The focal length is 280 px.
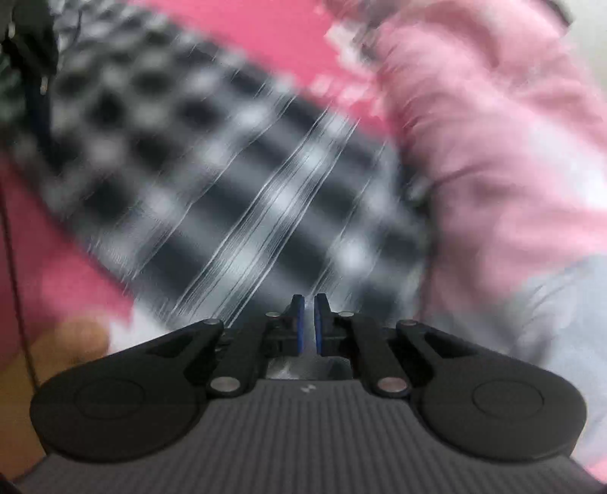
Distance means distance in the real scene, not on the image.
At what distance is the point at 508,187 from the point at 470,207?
0.03 meters

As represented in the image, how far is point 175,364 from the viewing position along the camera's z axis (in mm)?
63

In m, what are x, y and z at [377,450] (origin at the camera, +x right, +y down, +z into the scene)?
(0.012, 0.035, 0.039)

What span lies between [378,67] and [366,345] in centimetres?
35.4

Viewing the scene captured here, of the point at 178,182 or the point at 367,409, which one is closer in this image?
the point at 367,409

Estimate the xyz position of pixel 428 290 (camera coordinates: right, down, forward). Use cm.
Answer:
(7.7, 2.7, 17.2)

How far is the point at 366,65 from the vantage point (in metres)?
0.30

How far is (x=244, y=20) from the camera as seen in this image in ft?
0.80

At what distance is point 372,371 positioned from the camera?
0.208 ft

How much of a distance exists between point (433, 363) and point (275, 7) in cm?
46.0

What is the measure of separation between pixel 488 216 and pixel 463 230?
21 mm

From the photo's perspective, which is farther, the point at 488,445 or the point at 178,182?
the point at 178,182

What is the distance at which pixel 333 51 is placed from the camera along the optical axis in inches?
11.19

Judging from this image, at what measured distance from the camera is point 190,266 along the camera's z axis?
12.3 centimetres

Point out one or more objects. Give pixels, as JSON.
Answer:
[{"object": "plaid garment", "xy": [227, 189]}]

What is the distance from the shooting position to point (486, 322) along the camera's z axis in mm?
147

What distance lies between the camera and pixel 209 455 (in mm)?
36

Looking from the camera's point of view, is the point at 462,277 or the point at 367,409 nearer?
the point at 367,409
